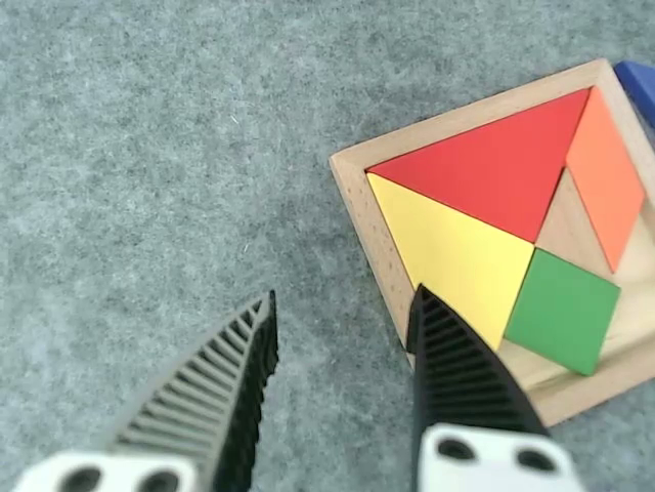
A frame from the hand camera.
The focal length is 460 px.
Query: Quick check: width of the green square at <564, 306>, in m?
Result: 0.032 m
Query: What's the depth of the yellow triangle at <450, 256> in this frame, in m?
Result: 0.161 m
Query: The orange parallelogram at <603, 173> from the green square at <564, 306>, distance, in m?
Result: 0.051 m
